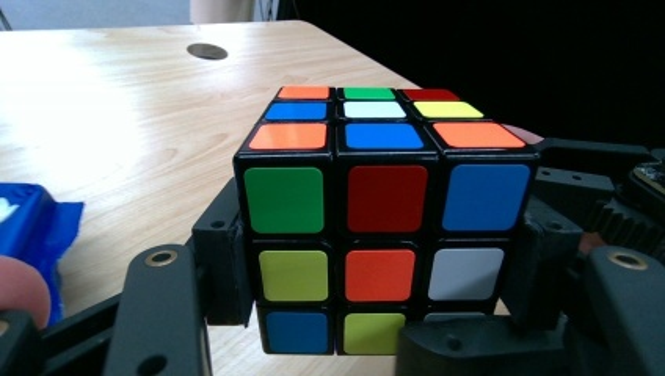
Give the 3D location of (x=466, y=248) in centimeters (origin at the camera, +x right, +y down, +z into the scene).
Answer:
(3.0, 1.3, 7.5)

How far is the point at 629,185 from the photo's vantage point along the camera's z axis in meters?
0.117

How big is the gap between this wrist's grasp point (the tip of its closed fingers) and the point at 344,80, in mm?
390

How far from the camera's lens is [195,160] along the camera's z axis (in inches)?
10.96

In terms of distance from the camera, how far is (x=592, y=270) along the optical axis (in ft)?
0.207

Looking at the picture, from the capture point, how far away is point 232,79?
39.4cm

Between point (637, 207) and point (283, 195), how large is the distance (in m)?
0.123

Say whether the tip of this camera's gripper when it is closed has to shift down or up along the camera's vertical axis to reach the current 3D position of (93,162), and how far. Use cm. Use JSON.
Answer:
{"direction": "up", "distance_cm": 2.1}

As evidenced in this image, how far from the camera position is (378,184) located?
68 mm

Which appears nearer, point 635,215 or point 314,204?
point 314,204

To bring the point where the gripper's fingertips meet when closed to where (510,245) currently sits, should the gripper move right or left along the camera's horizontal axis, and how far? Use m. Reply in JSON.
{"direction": "right", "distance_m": 0.030}

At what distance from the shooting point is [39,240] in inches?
6.12

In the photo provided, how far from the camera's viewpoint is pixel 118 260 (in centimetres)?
19.8

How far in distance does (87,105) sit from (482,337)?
13.57 inches

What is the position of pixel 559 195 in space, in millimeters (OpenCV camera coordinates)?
(83, 3, 124)

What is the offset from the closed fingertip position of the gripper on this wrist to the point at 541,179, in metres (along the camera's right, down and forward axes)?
(0.068, -0.005, 0.013)

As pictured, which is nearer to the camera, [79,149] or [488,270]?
[488,270]

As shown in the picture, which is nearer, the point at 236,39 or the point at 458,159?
the point at 458,159

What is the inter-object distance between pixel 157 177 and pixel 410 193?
0.773 feet

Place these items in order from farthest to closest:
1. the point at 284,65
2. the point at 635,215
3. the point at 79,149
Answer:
the point at 284,65 → the point at 79,149 → the point at 635,215

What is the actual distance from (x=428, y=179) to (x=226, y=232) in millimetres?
43

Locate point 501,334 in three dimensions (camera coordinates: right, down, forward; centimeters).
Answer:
(3.9, 3.3, 7.7)

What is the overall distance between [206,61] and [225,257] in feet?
1.309

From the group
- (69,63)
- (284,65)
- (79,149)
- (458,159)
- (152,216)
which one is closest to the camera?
(458,159)

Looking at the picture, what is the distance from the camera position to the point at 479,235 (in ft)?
0.242

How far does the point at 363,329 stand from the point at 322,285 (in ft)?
0.056

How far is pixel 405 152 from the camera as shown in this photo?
0.217 ft
